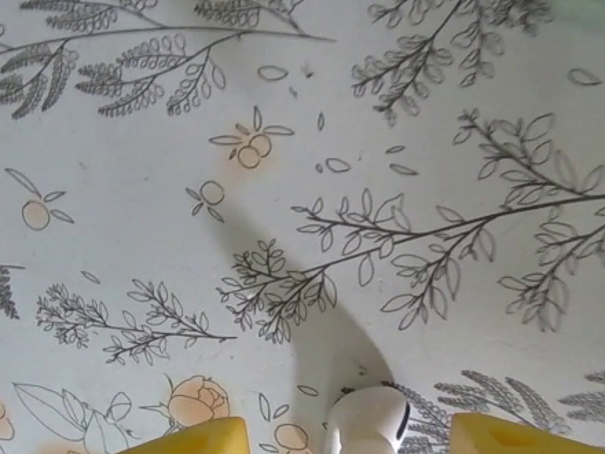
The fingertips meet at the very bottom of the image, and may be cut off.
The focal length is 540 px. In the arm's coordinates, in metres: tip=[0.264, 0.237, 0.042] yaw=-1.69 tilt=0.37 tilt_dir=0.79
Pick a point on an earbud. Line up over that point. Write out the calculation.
Earbud: pixel (360, 438)
Spot straight below the gripper: (389, 363)
Gap right in the image ≈ 0.000 m
Gap up in the image ≈ -0.005 m
Image right, in the arm's axes = (cos(yaw), sin(yaw)) = (cos(-1.69), sin(-1.69)) = (-0.119, -0.993)
Image up, in the arm's axes = (-sin(yaw), cos(yaw)) = (0.993, -0.119)
Move = gap right * image right + gap up * image up = 0.000 * (-0.119, -0.993) + (-0.005) * (0.993, -0.119) = (-0.005, 0.001) m
Target = tip + move = (0.264, 0.237) + (-0.005, 0.001) = (0.259, 0.238) m
Distance to move = sqrt((-0.005)^2 + 0.001^2) = 0.005 m
Lined up before the move (within 0.02 m)? 0.005 < 0.02, so yes
